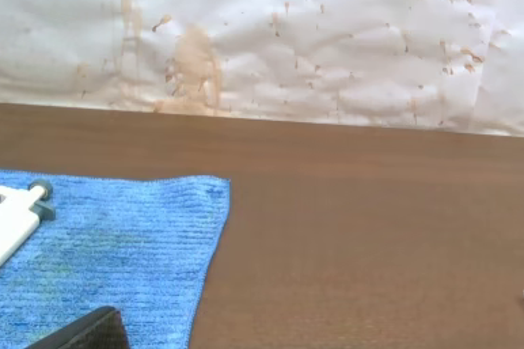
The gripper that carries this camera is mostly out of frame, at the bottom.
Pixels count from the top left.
To line up with the cloth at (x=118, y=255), the gripper must shift left.
Counting only the direction the gripper points, the cloth is ahead of the jaw tips by 19.9 cm.
